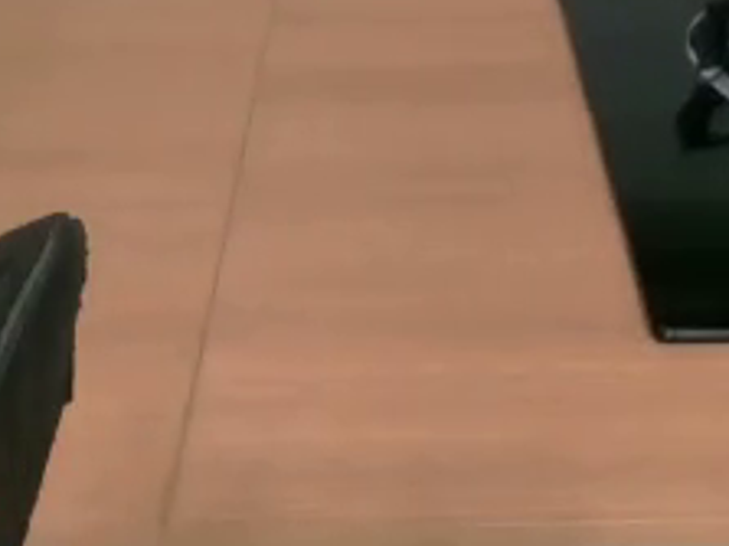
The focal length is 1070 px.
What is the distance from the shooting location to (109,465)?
0.38 meters

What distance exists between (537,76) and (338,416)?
0.814 feet

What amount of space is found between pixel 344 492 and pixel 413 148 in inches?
7.90

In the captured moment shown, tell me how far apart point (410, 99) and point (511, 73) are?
5.8 centimetres

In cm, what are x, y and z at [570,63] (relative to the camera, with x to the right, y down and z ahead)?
(10.9, -11.1, 56.3)

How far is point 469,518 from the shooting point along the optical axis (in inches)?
14.14

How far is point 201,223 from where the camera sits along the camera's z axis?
1.572 feet

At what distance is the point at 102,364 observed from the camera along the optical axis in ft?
1.37

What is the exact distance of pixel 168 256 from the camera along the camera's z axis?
463mm

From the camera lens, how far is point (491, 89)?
54.7 cm

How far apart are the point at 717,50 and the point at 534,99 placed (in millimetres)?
109

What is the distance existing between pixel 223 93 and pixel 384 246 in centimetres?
15.4

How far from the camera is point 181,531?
365 millimetres

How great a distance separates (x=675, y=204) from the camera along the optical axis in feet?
1.54

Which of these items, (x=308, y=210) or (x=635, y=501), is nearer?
(x=635, y=501)

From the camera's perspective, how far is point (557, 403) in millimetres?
390

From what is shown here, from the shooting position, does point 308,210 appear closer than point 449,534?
No

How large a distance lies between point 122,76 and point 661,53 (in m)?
0.29

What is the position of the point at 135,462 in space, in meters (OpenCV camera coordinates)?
(-0.081, 0.068, 0.383)

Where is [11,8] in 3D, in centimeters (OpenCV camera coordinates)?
(-20.7, -15.5, 63.4)
